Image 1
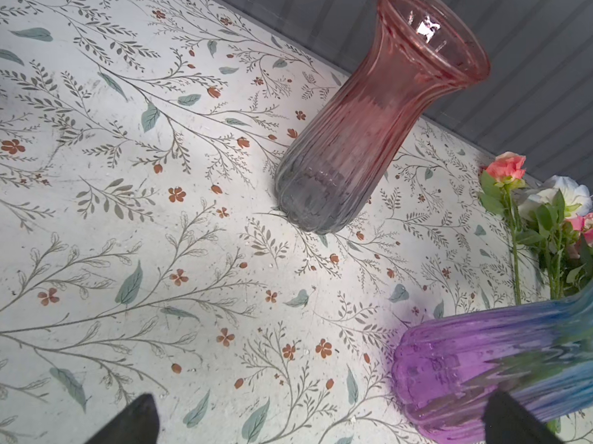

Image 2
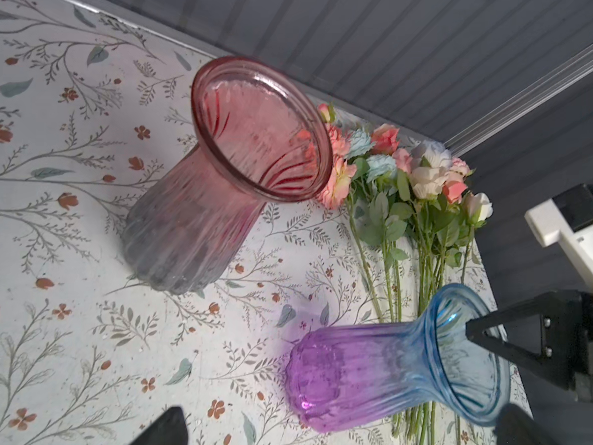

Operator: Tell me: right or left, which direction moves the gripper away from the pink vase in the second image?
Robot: right
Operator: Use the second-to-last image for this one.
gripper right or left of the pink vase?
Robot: left
